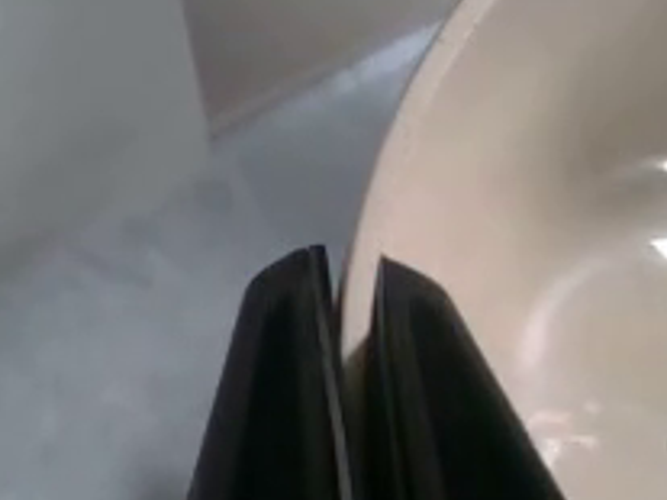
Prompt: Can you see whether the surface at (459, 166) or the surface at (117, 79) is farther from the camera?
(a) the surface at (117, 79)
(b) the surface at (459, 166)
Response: a

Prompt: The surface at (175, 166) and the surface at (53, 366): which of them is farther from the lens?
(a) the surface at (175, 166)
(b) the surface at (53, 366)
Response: b

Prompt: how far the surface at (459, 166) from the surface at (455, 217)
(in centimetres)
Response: 0.9 cm

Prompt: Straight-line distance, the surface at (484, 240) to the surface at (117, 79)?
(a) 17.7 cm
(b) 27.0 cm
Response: b

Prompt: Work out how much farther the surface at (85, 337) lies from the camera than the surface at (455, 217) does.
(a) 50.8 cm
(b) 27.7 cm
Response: a

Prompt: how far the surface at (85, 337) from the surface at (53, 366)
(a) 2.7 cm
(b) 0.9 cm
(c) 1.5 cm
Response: a

